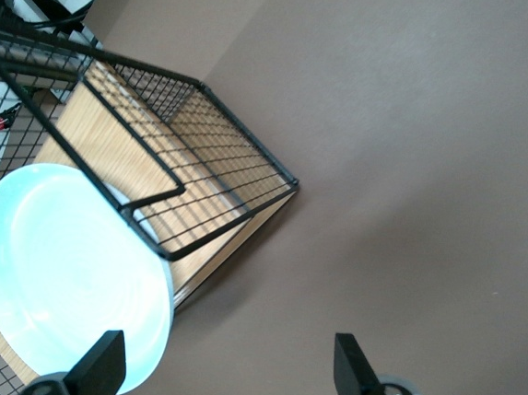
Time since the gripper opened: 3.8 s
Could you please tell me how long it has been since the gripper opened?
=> It has been 3.8 s since the gripper opened.
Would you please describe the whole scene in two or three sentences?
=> A black wire mesh basket or rack stands with a light wood-coloured surface beside it, and a round, pale blue dish is next to it. Plain greyish-beige surfaces fill much of the view. Two black gripper fingers reach in from the bottom edge.
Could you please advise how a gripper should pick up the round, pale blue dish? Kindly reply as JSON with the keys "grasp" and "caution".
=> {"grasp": "Pinch the exposed rim with one finger on each side of the edge", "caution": "Close gently and keep clear of the nearby wire mesh"}
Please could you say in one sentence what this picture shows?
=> It shows a tilted view of a black wire mesh rack and a round, light blue dish, with a gripper's black fingers at the bottom edge.
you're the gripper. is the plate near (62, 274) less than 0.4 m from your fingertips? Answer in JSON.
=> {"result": true}
